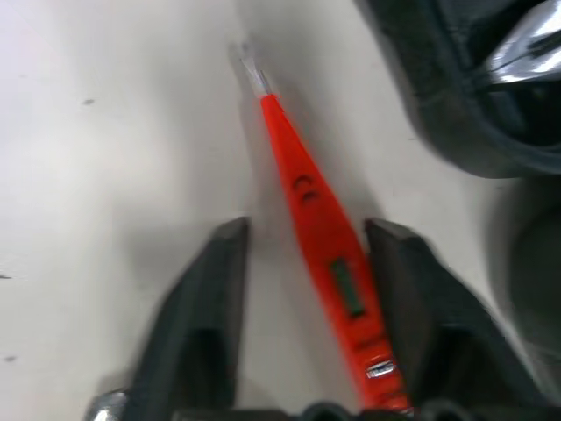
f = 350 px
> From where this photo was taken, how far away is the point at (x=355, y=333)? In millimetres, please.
94 mm, roughly.
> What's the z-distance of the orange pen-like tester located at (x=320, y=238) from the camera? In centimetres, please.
Looks like 9.6 cm.
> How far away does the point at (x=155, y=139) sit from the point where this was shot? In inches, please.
I'd estimate 3.9 in.
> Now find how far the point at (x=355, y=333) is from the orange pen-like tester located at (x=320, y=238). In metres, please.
I get 0.027 m.
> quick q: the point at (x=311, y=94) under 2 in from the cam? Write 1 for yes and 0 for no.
0
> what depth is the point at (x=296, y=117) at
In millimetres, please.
About 103 mm from the camera.
